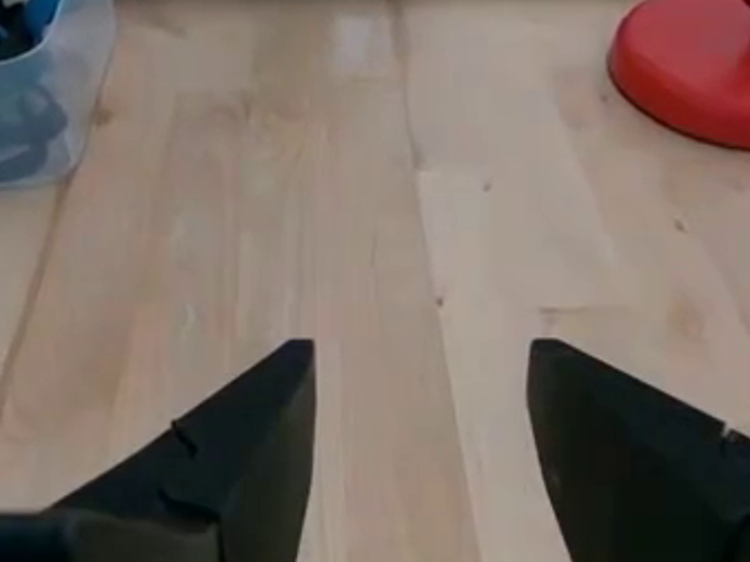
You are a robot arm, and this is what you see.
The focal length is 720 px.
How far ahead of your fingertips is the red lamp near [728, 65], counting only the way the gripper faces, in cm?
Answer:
33.8 centimetres
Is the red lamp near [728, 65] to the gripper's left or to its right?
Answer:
Right
